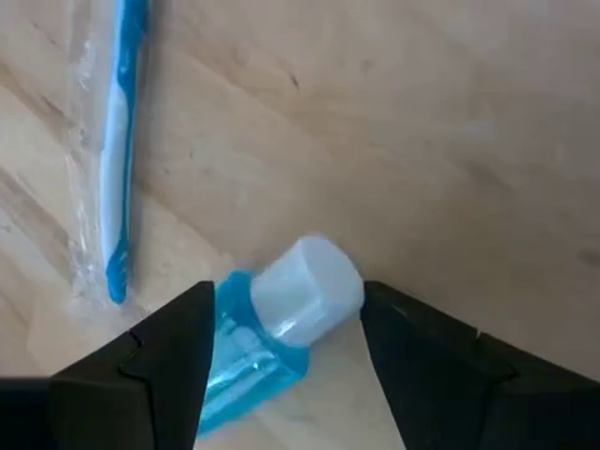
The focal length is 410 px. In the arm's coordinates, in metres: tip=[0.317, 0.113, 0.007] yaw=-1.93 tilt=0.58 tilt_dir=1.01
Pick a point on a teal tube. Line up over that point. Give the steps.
Teal tube: at (278, 318)
Going straight down, the gripper lands at: (288, 295)
Gap right in the image ≈ 0.000 m
Gap up in the image ≈ -0.004 m
Image right, in the arm's axes = (cos(yaw), sin(yaw)) = (cos(-1.93), sin(-1.93)) = (-0.352, -0.936)
Image up, in the arm's axes = (-sin(yaw), cos(yaw)) = (0.936, -0.352)
Move = gap right * image right + gap up * image up = 0.000 * (-0.352, -0.936) + (-0.004) * (0.936, -0.352) = (-0.004, 0.001) m
Target = tip + move = (0.317, 0.113) + (-0.004, 0.001) = (0.313, 0.114) m
Distance to move = sqrt((-0.004)^2 + 0.001^2) = 0.004 m
Lined up already (within 0.02 m)? 0.004 < 0.02, so yes
